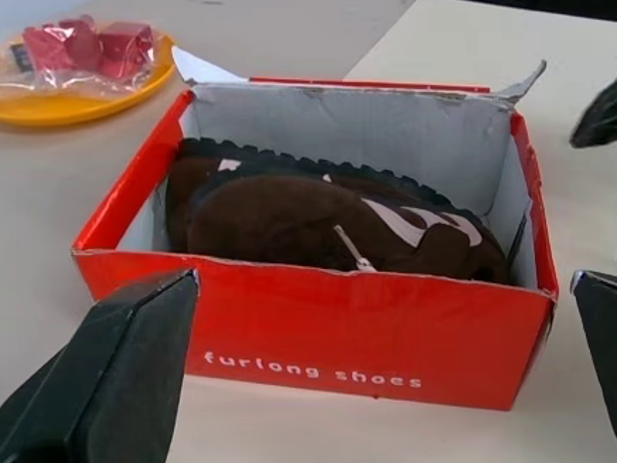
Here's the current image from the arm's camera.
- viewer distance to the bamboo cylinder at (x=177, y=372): not visible
- the shoes at (x=329, y=210) depth (from camera): 23.5 cm
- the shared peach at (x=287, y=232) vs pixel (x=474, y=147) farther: shared peach not found
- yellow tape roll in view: no
